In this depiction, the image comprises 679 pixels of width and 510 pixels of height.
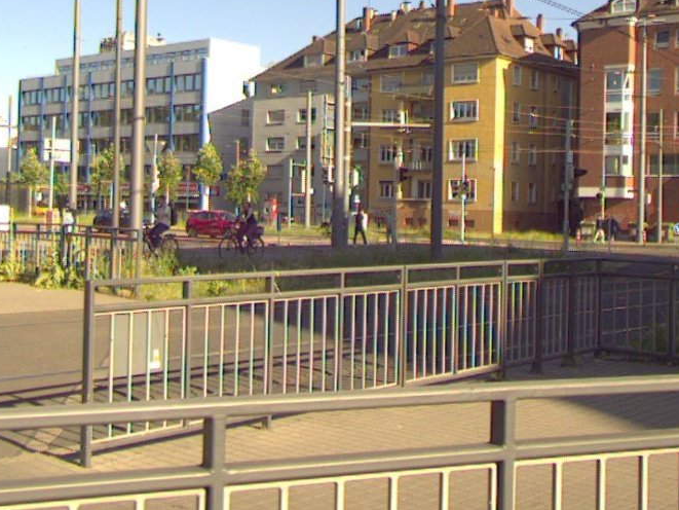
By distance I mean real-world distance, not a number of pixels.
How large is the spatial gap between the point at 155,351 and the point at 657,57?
79.6 m

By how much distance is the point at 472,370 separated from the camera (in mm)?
8848

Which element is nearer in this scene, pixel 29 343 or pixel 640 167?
pixel 29 343

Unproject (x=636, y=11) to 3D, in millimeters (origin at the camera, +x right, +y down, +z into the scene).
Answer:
(23102, -18326, 80232)

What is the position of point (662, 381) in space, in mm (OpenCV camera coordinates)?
(2580, 970, 8511)

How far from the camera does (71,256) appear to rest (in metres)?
15.8

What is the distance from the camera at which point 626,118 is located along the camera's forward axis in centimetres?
8123

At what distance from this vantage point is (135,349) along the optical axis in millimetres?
5465

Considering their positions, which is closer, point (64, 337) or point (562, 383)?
point (562, 383)

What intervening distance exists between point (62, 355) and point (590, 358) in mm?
4886

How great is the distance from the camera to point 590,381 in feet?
27.7

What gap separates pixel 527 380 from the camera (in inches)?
331

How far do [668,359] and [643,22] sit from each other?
247ft

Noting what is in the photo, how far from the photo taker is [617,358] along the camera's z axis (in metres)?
9.84

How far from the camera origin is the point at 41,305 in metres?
12.9

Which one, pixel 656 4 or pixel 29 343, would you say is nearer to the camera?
pixel 29 343

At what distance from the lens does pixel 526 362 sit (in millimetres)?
9062

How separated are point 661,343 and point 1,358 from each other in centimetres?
601

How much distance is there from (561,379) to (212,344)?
3446 mm

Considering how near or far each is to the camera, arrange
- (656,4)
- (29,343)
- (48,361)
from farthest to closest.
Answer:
(656,4) > (29,343) > (48,361)

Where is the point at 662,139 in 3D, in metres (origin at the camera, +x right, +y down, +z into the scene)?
(24.59, -8.63, 79.57)

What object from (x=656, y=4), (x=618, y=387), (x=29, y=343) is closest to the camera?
(x=618, y=387)

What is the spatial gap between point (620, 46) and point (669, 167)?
976 cm
